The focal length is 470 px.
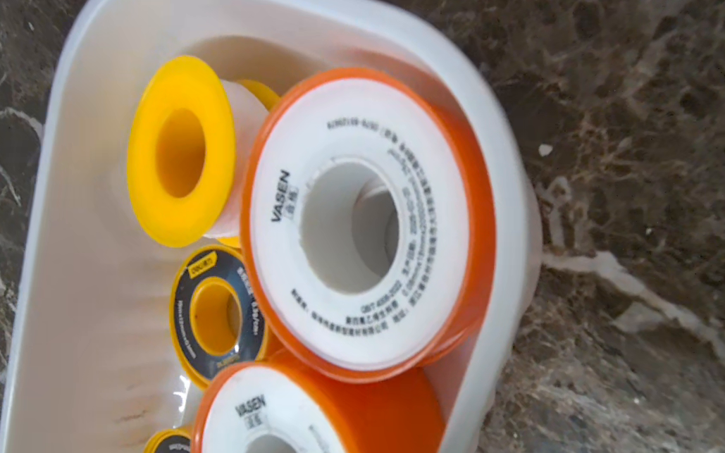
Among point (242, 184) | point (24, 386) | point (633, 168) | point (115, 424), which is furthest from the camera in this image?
point (115, 424)

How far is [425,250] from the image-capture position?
109mm

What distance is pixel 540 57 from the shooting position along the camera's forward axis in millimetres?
146

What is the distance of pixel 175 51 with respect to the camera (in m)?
0.173

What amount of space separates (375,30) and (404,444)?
0.314 feet

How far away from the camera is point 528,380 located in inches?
5.73

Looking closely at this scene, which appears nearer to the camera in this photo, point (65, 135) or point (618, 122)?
point (618, 122)

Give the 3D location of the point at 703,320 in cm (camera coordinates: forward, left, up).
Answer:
(11.8, -9.5, -2.4)

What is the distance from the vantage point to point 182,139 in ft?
0.573

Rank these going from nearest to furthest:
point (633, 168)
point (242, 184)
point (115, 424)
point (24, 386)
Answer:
point (633, 168) < point (242, 184) < point (24, 386) < point (115, 424)

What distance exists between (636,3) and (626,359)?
0.096 metres

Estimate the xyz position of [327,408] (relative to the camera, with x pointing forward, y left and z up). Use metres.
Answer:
(0.122, 0.008, -0.044)

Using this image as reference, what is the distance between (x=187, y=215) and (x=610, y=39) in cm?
14.0

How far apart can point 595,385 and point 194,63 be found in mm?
155

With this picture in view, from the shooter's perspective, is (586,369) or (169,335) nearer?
(586,369)

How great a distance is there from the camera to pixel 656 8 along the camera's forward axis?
0.128m

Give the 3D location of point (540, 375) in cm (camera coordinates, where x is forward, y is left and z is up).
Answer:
(14.3, -5.8, -4.5)

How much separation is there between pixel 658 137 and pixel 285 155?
10.4cm

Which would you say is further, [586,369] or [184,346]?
[184,346]

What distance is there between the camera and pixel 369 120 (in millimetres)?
116

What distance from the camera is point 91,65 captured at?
0.551ft

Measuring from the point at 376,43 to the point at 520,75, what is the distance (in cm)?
6.4

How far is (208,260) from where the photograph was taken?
0.653 ft
